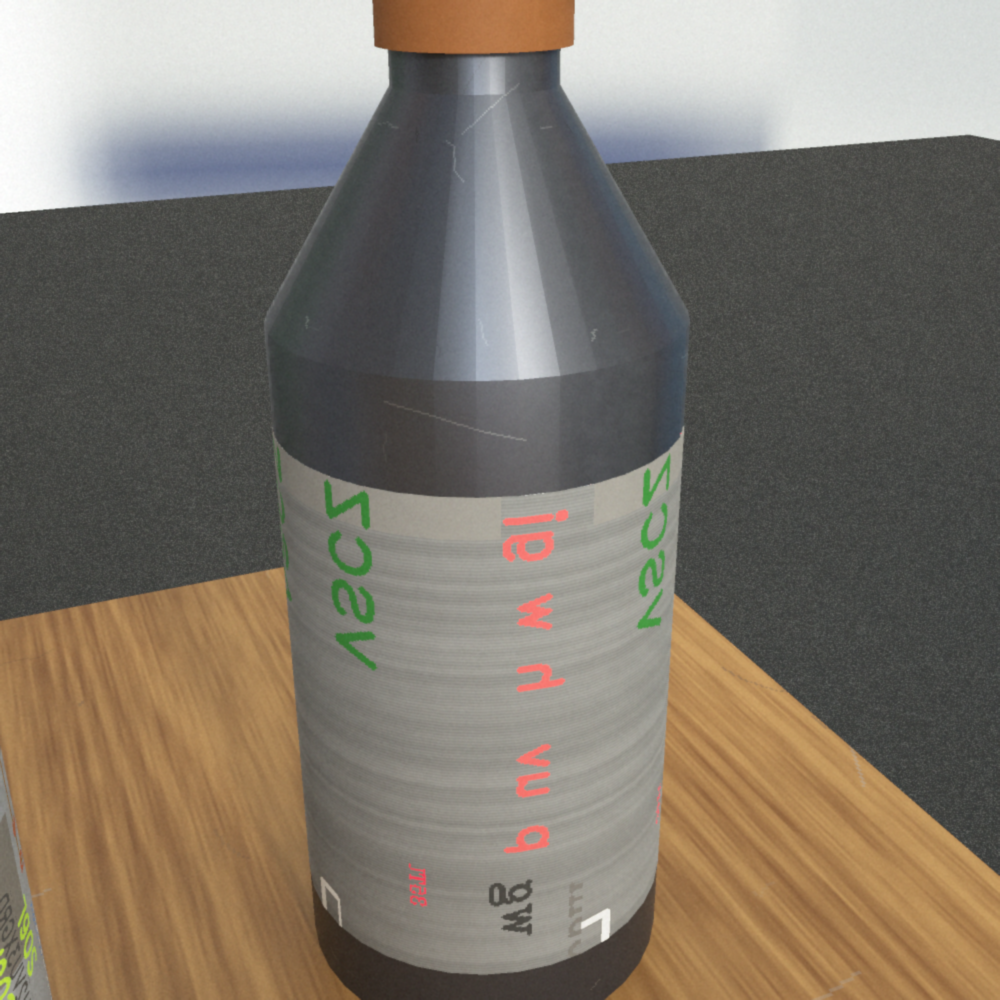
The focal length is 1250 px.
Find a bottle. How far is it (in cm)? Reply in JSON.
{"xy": [479, 526], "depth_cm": 18.3}
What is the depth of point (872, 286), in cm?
327.5
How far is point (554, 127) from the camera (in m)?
0.183
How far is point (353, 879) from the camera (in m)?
0.221
